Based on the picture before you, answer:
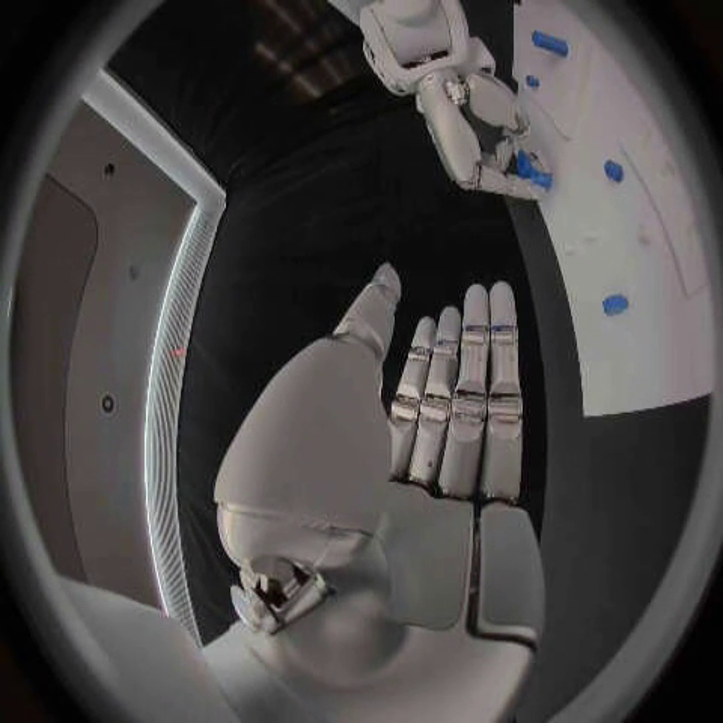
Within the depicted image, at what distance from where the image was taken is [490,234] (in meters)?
0.56

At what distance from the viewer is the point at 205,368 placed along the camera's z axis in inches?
35.82

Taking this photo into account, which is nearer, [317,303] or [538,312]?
[538,312]

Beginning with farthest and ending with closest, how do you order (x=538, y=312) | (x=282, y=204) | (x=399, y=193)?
1. (x=282, y=204)
2. (x=399, y=193)
3. (x=538, y=312)

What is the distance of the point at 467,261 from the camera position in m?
0.57

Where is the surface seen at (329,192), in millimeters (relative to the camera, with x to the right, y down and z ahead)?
(-175, -662, 858)

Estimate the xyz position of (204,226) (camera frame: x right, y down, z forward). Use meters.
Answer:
(-1.249, -0.840, 1.157)

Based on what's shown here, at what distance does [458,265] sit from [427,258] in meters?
0.11

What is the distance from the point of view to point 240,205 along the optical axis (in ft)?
3.82

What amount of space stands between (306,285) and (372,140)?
2.470 ft

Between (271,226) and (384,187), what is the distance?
2.046 ft

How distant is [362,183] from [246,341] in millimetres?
785

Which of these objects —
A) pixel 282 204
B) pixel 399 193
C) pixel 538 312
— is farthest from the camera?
pixel 282 204

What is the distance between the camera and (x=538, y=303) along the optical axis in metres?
0.27

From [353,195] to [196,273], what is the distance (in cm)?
121.7

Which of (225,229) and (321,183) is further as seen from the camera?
(225,229)

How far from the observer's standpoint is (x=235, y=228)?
1.11 metres

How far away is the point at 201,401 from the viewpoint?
2.872 feet

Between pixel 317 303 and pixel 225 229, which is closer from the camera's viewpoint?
pixel 317 303

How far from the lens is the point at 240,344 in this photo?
0.85m

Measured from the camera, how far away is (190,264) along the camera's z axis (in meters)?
1.09

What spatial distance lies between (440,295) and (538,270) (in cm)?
34.4

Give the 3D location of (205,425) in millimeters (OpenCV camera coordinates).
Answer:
(-809, 260, 830)
